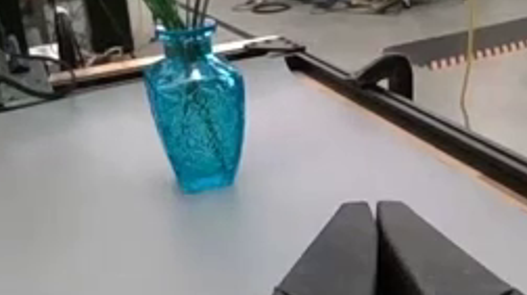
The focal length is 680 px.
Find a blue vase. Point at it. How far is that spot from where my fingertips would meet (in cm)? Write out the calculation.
Where the fingertips would meet: at (377, 235), depth ≈ 10.9 cm
Blue vase: at (197, 84), depth ≈ 51.9 cm
Ahead = object depth - fingertip depth = 51.9 - 10.9 = 41.0 cm
Right of the fingertips ≈ -9.7 cm
Down from the fingertips ≈ -4.5 cm
Distance = √(ahead² + right² + down²) = √(41.0² + (-9.7)² + (-4.5)²) = 42.4 cm
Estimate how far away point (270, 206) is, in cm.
51.0
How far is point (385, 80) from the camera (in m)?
0.752
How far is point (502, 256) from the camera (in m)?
0.430
